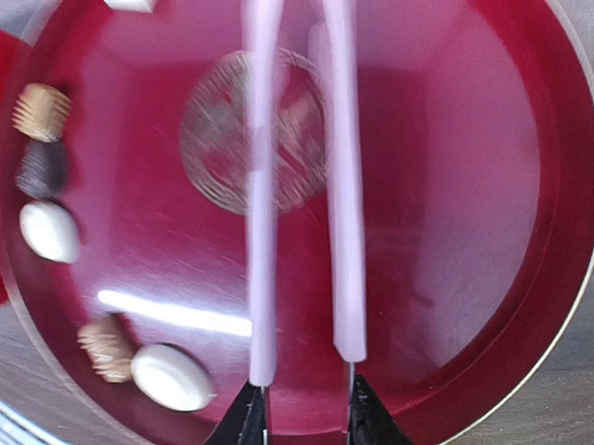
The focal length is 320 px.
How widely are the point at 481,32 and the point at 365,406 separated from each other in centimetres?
16.0

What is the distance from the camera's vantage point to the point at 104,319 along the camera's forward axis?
5.02 inches

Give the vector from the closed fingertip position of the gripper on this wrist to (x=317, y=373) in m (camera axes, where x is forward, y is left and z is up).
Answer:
(0.033, -0.005, -0.011)

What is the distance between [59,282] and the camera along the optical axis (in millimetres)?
133

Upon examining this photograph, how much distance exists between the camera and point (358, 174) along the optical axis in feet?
0.397

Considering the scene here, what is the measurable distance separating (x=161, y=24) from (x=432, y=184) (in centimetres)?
14.9

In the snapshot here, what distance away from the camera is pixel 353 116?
12.1 centimetres

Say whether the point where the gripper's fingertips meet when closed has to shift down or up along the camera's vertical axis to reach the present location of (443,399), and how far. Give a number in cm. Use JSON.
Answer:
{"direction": "down", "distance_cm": 2.5}

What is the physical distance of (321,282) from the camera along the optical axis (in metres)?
0.123

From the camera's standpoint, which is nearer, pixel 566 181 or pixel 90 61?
pixel 566 181

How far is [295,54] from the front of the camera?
12.2 cm

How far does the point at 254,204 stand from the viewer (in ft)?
0.408

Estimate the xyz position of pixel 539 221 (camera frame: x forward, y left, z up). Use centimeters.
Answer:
(11.5, -10.8, 0.0)

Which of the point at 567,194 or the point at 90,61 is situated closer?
the point at 567,194

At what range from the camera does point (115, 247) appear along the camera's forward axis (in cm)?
13.0

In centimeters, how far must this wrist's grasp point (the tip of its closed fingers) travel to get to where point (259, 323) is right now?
4.0

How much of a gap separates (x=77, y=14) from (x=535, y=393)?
33.7 cm

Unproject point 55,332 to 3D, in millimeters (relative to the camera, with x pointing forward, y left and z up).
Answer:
(121, 127, -58)

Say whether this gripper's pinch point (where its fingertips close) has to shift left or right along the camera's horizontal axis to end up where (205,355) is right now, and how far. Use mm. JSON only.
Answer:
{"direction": "left", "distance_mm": 45}

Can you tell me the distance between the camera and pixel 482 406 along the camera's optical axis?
0.099 m

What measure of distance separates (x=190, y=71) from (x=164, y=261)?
86 mm

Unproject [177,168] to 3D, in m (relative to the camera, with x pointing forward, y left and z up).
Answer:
(0.127, 0.053, 0.022)

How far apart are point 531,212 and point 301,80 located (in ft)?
0.384
